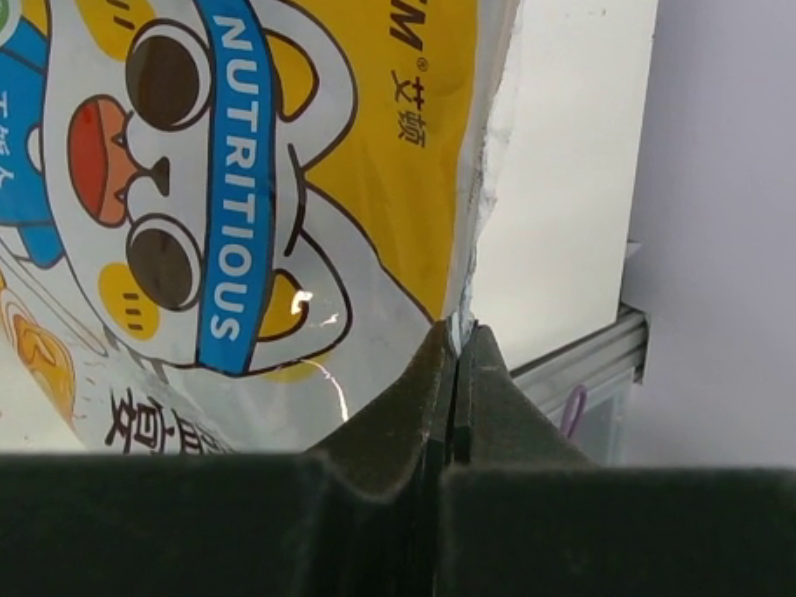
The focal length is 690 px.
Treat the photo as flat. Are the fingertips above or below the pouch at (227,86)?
below
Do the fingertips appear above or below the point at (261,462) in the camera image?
above
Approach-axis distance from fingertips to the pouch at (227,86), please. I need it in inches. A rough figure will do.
2 in
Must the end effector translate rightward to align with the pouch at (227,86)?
no
